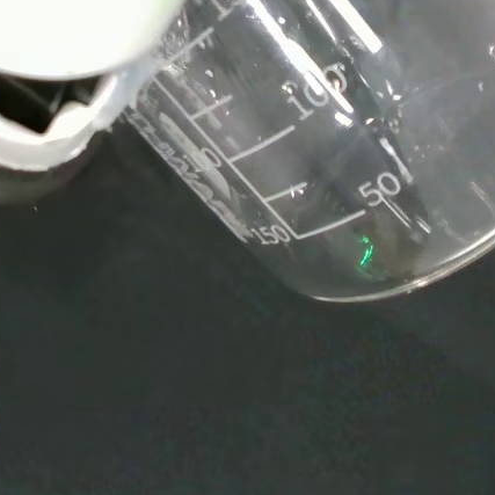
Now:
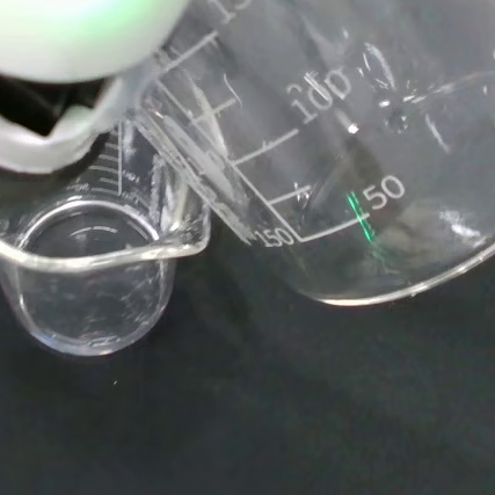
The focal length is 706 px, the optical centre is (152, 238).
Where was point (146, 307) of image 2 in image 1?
hidden
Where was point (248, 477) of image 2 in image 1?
[156, 297]
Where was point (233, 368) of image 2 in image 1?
[147, 201]
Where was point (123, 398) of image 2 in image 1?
[44, 224]
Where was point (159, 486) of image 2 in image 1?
[77, 304]
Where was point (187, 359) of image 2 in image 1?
[105, 191]
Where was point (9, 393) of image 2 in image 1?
out of view
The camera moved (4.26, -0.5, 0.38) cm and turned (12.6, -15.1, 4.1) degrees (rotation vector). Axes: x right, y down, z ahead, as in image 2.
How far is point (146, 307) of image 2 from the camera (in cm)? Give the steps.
In image 1: hidden, so can't triangulate
Depth ~ 26.7 cm
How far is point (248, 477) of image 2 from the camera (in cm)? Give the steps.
In image 1: (156, 297)
Lens distortion: small
With the camera's turn undone = (156, 297) rotated by (-12.6, 15.1, -4.1) degrees = (363, 458)
Disparity in x = 363 - 248 = 115 px
Pixels from centre = 363 - 152 = 211 px
Depth = (focal length * move right - pixels from centre * move ahead) / disparity = (706 * 4.26 - 211 * 0.38) / 115 = (3007.56 - 80.18) / 115 = 2927.38 / 115 = 25.5 cm
